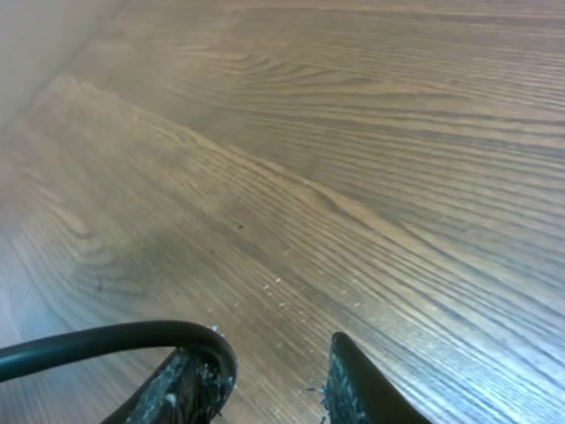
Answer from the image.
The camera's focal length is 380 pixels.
- foreground pick, pixel (175, 262) vs pixel (124, 165): pixel (175, 262)
- farther object (pixel (326, 90) | pixel (345, 403)): pixel (326, 90)
- depth to pixel (47, 92): 71.8 cm
- pixel (66, 229) farther than pixel (153, 402) by: 39.4 cm
